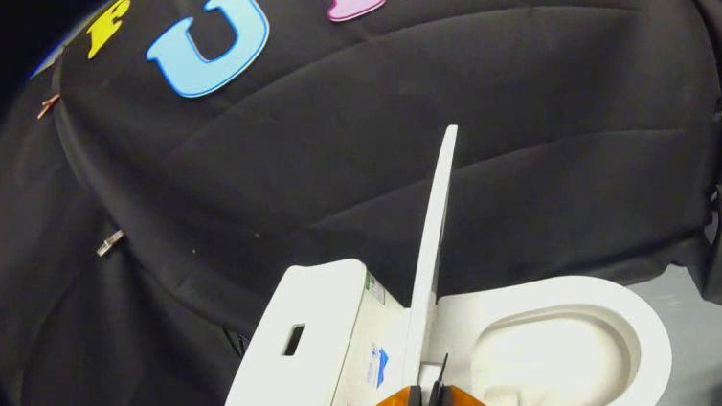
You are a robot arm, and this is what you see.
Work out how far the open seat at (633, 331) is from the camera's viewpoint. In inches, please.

12.9 in.

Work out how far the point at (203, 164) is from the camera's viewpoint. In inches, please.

30.1 in.

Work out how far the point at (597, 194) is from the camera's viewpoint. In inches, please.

24.9 in.

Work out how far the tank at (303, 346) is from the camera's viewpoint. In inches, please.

16.9 in.

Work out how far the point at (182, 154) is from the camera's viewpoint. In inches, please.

29.7 in.

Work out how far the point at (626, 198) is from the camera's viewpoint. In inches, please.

24.2 in.

